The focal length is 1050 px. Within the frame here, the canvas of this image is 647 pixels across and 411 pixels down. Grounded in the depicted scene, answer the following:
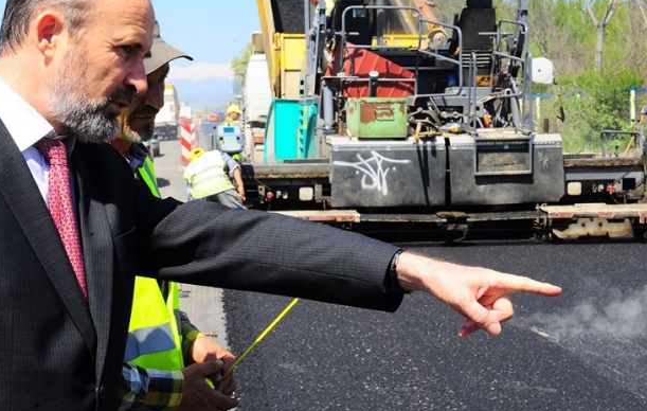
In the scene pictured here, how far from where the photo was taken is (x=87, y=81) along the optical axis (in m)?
1.94

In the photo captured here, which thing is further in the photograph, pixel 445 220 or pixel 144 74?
pixel 445 220

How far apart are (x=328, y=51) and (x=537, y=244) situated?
288cm

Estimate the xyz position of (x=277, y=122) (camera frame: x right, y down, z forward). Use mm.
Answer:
(-533, -973, 12247)

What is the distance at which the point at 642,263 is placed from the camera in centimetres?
926

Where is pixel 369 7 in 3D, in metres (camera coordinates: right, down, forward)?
(0.44, -1.90, 10.06)

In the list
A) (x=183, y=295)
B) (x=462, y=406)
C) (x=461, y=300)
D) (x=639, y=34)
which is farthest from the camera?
(x=639, y=34)

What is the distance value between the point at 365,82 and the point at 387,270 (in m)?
8.74

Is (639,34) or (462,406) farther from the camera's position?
(639,34)

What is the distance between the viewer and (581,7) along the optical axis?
46.3 meters

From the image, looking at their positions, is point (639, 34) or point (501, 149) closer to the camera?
point (501, 149)

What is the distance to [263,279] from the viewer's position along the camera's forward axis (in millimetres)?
2209

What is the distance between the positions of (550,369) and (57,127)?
4469 mm

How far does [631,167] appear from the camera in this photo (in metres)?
10.5

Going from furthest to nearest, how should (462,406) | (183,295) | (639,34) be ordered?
(639,34)
(183,295)
(462,406)

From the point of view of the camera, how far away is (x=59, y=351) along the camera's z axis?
1.79 metres

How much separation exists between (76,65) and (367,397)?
12.4 feet

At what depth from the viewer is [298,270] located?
7.10 feet

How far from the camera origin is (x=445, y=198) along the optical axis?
9.89m

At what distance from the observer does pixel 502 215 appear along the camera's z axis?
32.8 feet

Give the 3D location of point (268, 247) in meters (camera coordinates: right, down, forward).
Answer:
(-0.12, 0.09, 2.19)

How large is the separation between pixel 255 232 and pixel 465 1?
373 inches

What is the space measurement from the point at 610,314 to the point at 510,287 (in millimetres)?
5695
